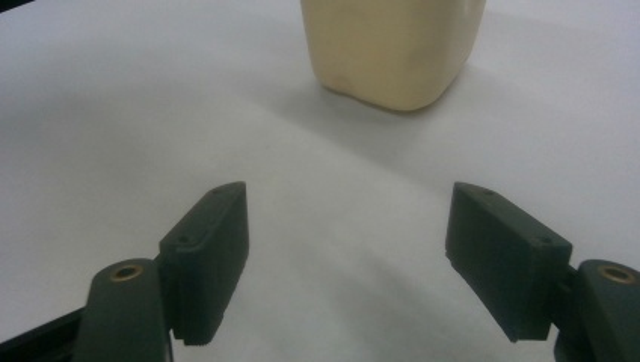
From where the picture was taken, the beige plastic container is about 15.8 centimetres away.
